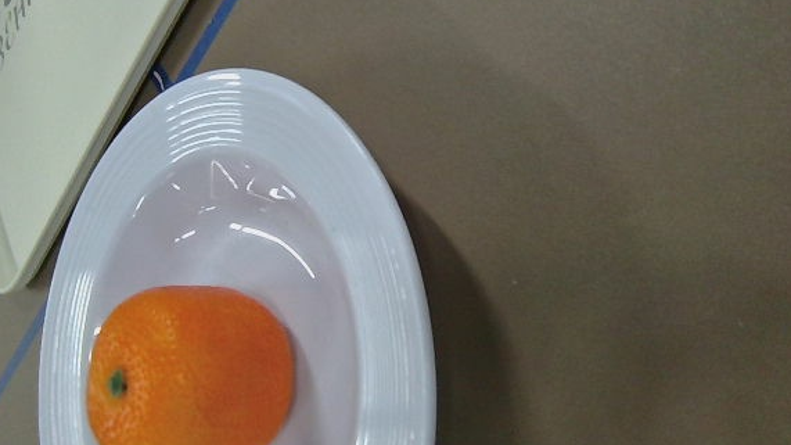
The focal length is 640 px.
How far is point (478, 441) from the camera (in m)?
0.19
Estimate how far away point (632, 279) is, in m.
0.17
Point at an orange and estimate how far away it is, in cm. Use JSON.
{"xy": [191, 373], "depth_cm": 20.1}
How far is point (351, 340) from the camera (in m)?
0.22
